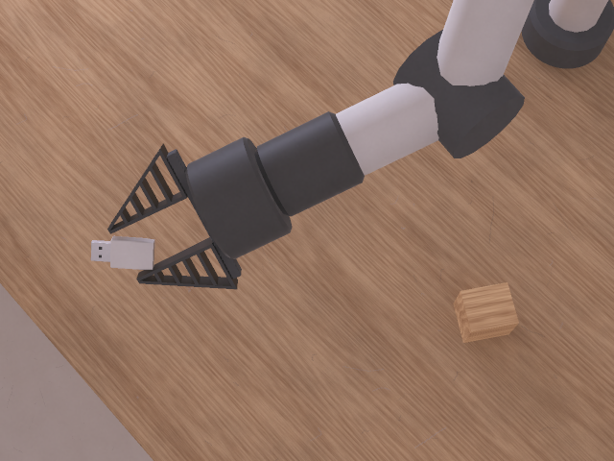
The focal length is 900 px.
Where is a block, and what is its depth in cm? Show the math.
Pixel: (485, 312)
Endpoints: (457, 318), (513, 306)
Size in pixels = sqrt((513 - 457)^2 + (318 - 306)^2) = 57 px
Real size: about 4.1 cm
Distance = focal length * real size / size in pixels = 900 * 4.1 / 57 = 64.7 cm
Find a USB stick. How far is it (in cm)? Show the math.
Pixel: (125, 253)
Endpoints: (92, 250), (154, 254)
Size in pixels = sqrt((154 - 92)^2 + (254 - 250)^2) = 62 px
Real size: about 3.8 cm
Distance = focal length * real size / size in pixels = 900 * 3.8 / 62 = 55.2 cm
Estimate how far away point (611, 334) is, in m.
0.658
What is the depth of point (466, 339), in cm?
64.6
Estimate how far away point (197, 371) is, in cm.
64.6
